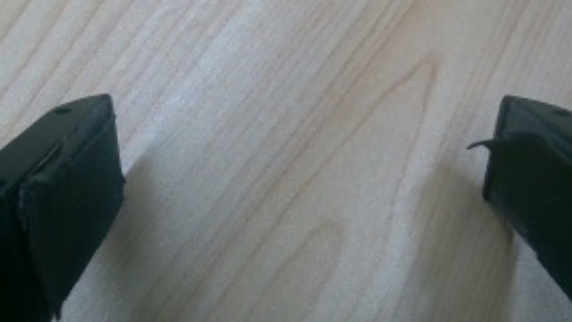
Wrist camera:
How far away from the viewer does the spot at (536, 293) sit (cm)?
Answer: 9.7 cm
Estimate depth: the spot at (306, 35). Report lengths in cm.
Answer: 11.7 cm
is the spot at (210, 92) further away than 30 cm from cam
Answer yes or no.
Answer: no
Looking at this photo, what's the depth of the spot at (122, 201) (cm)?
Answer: 10.0 cm
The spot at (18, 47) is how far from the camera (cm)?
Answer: 11.3 cm
